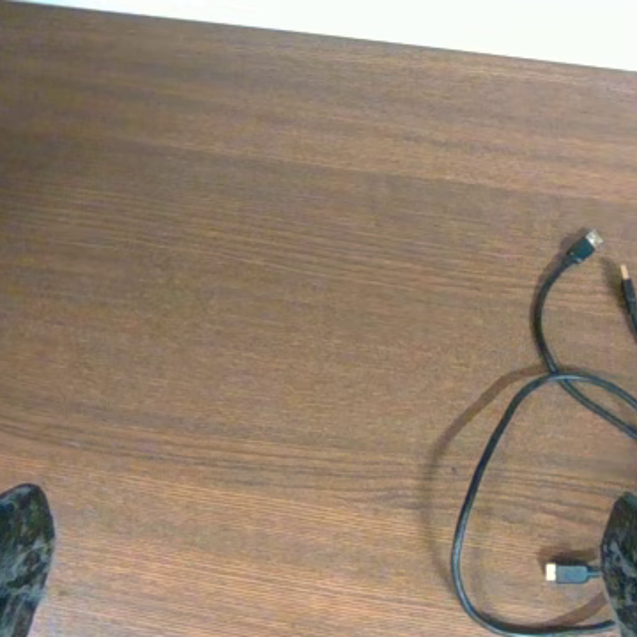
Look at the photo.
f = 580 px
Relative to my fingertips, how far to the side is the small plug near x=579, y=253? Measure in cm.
20.0 centimeters to the right
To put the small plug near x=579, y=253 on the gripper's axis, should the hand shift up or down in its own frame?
down
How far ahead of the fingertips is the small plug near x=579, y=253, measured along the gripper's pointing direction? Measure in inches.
15.1 inches
